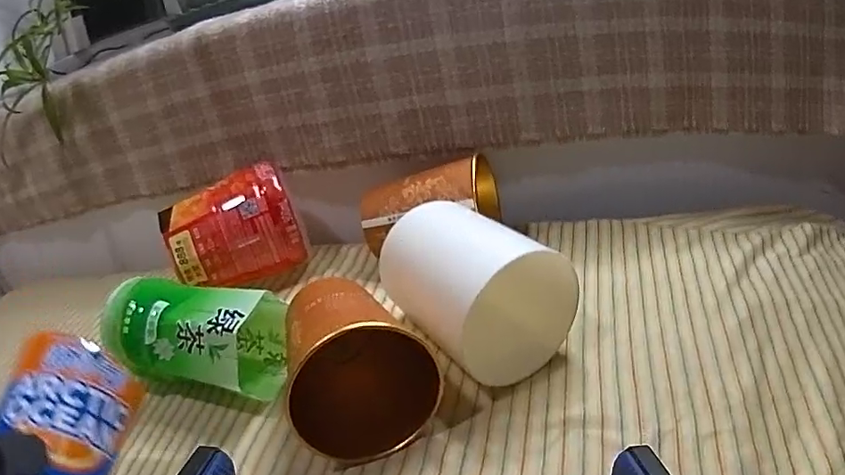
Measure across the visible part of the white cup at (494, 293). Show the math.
True size ~ 11.0 cm
Opposite edges: (407, 213), (557, 351)
Apparent size = sqrt((557 - 407)**2 + (351 - 213)**2) = 204 px
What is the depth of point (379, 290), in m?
0.362
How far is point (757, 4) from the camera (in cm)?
28.1
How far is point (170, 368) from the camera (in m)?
0.286
